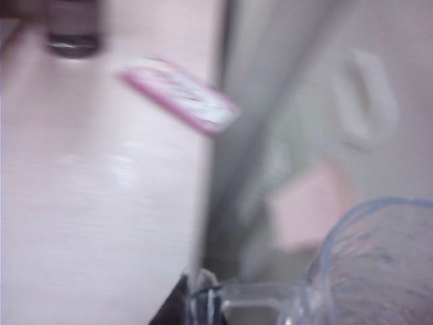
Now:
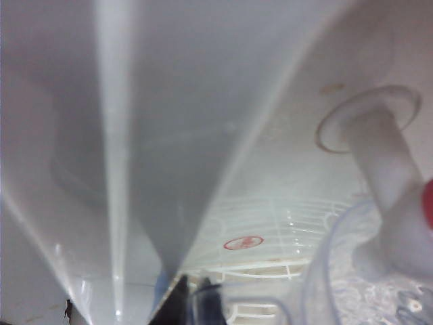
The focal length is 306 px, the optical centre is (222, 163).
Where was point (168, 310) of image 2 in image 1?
on the gripper
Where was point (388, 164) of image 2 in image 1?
out of view
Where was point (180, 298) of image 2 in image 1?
on the gripper
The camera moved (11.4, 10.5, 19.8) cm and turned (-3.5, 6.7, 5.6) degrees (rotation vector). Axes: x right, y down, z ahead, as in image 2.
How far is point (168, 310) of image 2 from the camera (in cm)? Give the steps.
In image 1: it moves with the camera, so can't triangulate
Estimated depth ≈ 8.0 cm
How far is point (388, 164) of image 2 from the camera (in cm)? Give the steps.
In image 1: out of view, so can't triangulate
Estimated depth ≈ 9.6 cm
